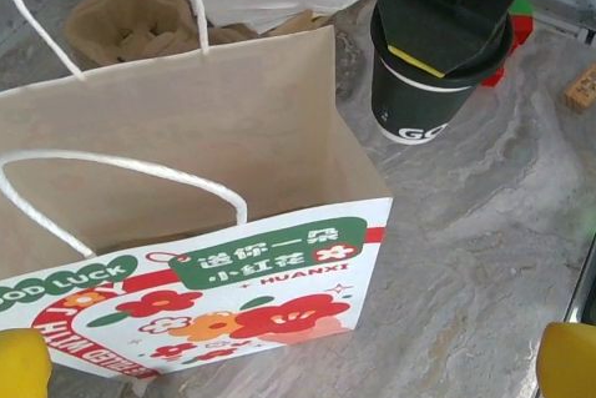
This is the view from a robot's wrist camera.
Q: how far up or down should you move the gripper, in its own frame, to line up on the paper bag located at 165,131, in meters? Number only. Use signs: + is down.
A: +0.041
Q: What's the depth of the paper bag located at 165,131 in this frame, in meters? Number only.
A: 0.312
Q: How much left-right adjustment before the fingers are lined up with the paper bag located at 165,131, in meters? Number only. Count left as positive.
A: +0.079
